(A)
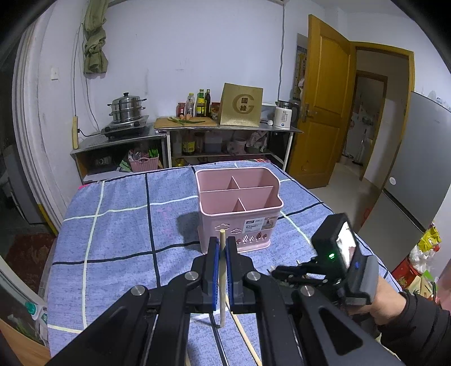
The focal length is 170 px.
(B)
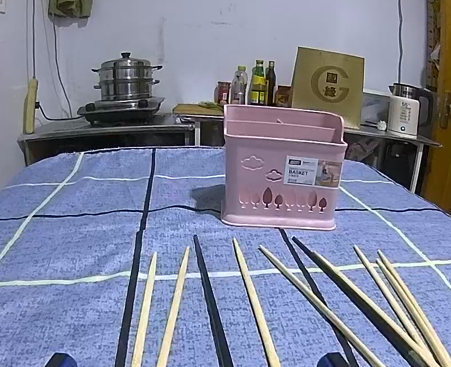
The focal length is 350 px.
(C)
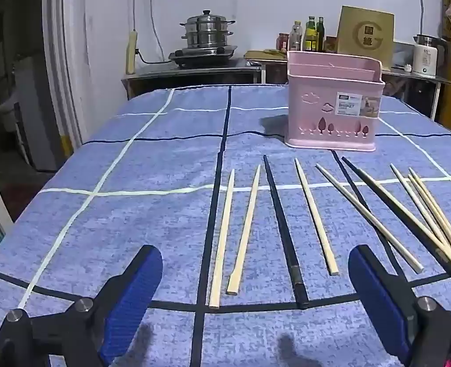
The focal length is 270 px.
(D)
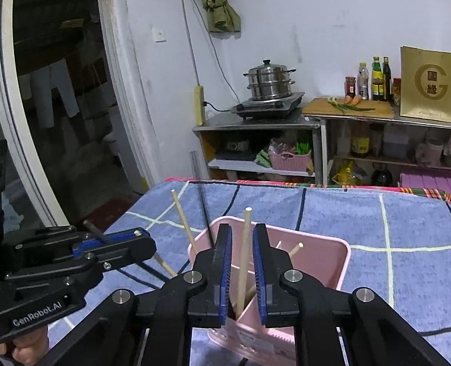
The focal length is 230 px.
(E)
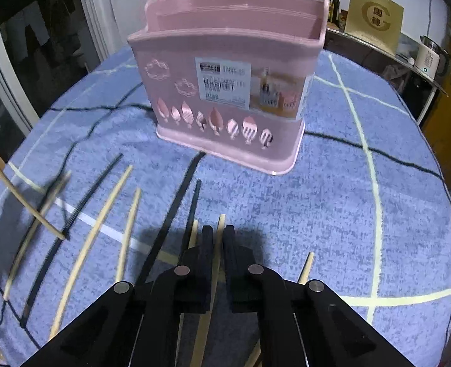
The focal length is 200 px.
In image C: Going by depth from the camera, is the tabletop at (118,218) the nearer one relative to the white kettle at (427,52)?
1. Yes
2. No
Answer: 1.
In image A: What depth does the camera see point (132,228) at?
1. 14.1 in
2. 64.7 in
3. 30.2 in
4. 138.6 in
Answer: 1.
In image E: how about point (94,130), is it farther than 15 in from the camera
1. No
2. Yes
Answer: 1.
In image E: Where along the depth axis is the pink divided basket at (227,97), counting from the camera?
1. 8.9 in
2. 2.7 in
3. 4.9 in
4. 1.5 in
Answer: 3.
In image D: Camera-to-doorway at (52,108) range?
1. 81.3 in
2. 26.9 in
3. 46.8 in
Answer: 1.
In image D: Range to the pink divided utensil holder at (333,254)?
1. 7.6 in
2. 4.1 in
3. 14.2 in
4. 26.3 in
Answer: 1.
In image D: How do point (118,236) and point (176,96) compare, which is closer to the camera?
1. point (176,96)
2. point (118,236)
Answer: 2.
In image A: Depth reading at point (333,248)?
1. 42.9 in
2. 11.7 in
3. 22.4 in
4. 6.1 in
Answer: 4.
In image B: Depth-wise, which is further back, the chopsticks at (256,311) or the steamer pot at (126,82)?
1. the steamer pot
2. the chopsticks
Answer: 1.
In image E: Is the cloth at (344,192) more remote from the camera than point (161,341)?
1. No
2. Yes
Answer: 2.
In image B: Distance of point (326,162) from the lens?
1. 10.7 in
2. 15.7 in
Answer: 2.
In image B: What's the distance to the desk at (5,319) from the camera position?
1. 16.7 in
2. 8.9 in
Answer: 2.
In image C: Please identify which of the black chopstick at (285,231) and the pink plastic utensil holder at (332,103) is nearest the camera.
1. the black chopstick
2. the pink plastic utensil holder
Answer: 1.
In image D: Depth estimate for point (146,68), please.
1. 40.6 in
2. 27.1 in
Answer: 1.
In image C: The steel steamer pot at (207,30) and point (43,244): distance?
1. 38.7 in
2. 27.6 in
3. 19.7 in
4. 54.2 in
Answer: 4.
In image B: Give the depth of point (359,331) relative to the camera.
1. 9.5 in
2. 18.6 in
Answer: 1.
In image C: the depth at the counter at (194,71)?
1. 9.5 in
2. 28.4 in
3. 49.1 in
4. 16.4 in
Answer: 3.
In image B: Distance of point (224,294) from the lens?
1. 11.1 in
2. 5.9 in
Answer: 1.
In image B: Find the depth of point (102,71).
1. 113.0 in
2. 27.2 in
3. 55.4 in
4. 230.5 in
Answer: 3.
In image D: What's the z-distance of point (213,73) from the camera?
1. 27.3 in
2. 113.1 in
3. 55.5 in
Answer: 3.
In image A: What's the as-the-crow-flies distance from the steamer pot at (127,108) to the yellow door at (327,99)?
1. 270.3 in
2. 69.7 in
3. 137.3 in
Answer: 2.
